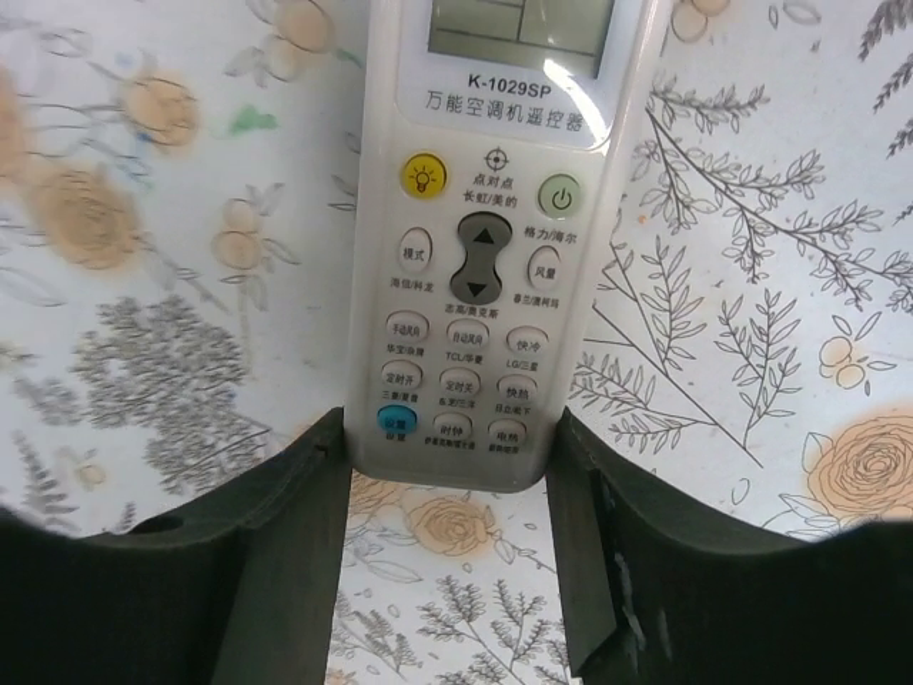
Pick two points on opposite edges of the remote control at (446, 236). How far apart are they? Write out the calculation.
Physical size ≈ 4.8 cm
Edges: (357, 231), (605, 247)
Apparent size = sqrt((605 - 357)^2 + (247 - 231)^2) = 249 px
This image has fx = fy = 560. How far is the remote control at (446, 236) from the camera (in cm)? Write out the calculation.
Distance from the camera = focal length * physical size / apparent size = 560 * 4.8 / 249 = 10.8 cm
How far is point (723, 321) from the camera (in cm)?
16.0
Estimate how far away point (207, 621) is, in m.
0.060
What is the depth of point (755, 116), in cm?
13.7
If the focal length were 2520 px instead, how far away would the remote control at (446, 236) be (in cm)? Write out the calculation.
Distance from the camera = focal length * physical size / apparent size = 2520 * 4.8 / 249 = 48.6 cm
